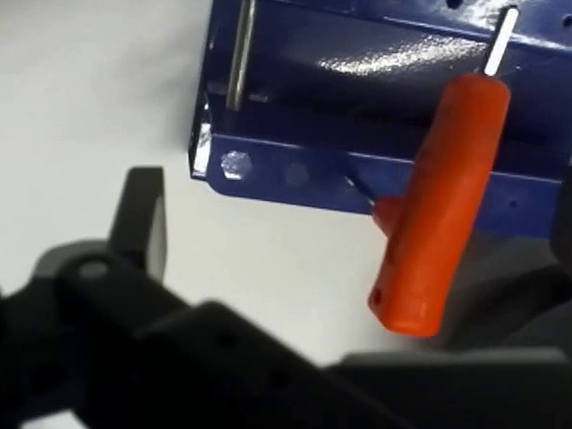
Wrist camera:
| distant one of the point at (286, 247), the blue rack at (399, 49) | The point at (286, 247) |
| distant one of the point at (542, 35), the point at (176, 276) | The point at (176, 276) |
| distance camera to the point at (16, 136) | 27.8 cm |
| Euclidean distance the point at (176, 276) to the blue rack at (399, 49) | 13.7 cm |
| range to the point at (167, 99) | 28.2 cm |
